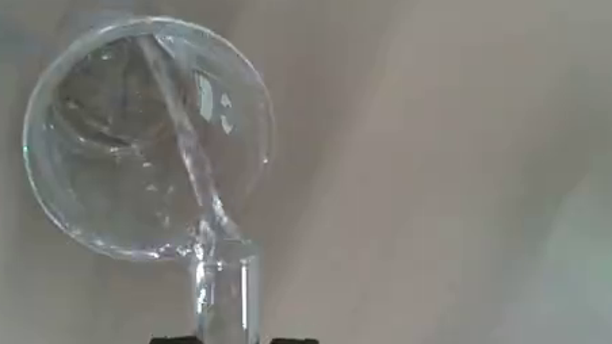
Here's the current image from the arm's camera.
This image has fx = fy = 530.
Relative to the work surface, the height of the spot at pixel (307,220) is 0.000 m.
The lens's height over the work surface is 0.250 m.
